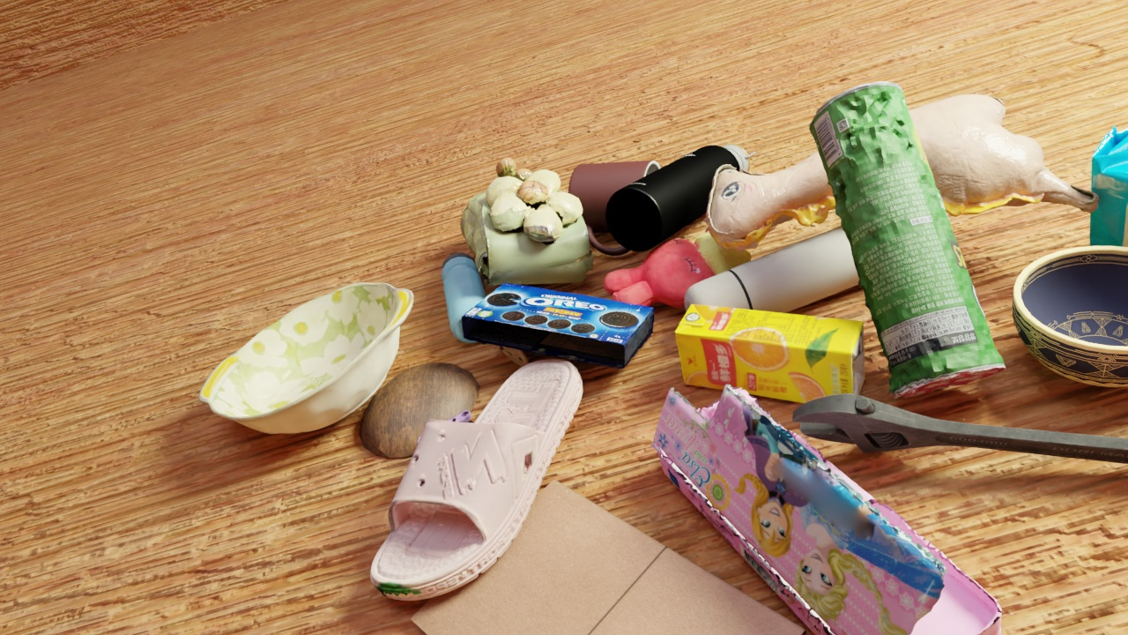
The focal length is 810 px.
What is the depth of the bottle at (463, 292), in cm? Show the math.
Opposite edges: (457, 253), (472, 342)
Actual span parallel to the image plane: about 9.1 cm
Apparent span = sqrt((472 - 457)^2 + (342 - 253)^2) = 90 px
Depth = focal length * actual span / apparent span = 810 * 9.1 / 90 = 81.9 cm
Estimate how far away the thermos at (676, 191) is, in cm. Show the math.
Opposite edges: (609, 232), (747, 155)
Actual span parallel to the image plane: about 15.9 cm
Apparent span = sqrt((747 - 609)^2 + (232 - 155)^2) = 158 px
Depth = focal length * actual span / apparent span = 810 * 15.9 / 158 = 81.5 cm
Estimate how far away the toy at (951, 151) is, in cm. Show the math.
Opposite edges: (712, 235), (1091, 193)
Actual span parallel to the image plane: about 31.0 cm
Apparent span = sqrt((1091 - 712)^2 + (235 - 193)^2) = 381 px
Depth = focal length * actual span / apparent span = 810 * 31.0 / 381 = 65.9 cm
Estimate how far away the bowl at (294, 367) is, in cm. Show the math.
Opposite edges: (224, 418), (412, 292)
Actual span parallel to the image plane: about 20.7 cm
Apparent span = sqrt((412 - 224)^2 + (418 - 292)^2) = 226 px
Depth = focal length * actual span / apparent span = 810 * 20.7 / 226 = 74.2 cm
